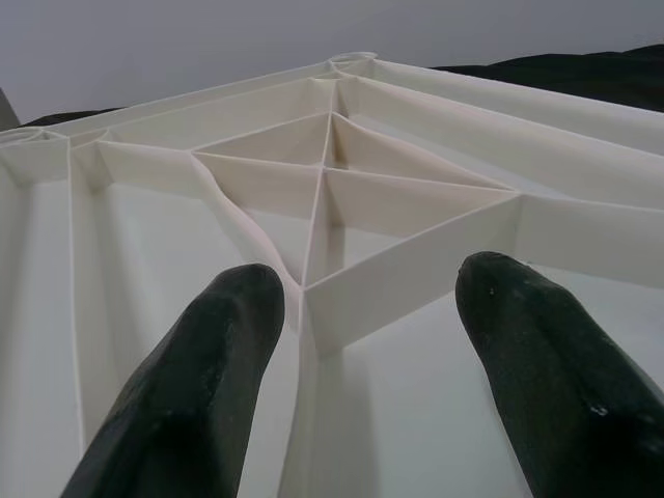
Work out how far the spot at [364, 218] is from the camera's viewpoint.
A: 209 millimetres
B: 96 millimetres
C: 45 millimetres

A

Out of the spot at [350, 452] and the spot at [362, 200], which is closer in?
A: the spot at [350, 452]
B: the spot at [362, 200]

A

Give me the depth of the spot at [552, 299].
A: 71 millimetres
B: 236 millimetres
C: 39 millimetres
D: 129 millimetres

A

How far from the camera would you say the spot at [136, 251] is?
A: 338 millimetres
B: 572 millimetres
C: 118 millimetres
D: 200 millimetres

D

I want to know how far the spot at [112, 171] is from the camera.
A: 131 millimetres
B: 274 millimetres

B

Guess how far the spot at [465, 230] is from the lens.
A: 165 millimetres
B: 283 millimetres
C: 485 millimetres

A

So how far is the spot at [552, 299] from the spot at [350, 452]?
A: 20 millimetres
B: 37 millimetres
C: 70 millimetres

C

